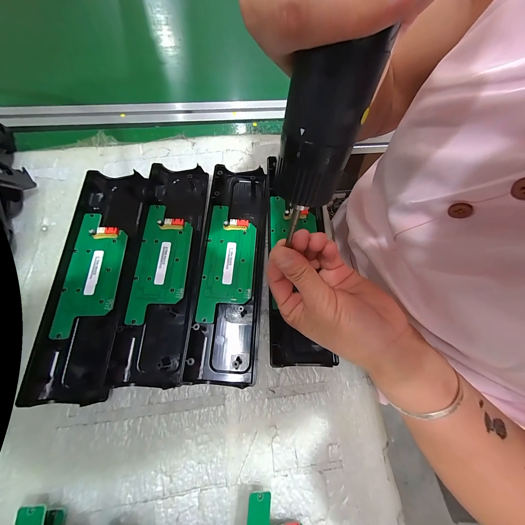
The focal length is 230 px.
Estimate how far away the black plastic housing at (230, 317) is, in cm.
25.8
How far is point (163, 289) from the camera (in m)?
0.245
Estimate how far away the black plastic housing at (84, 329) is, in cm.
24.8
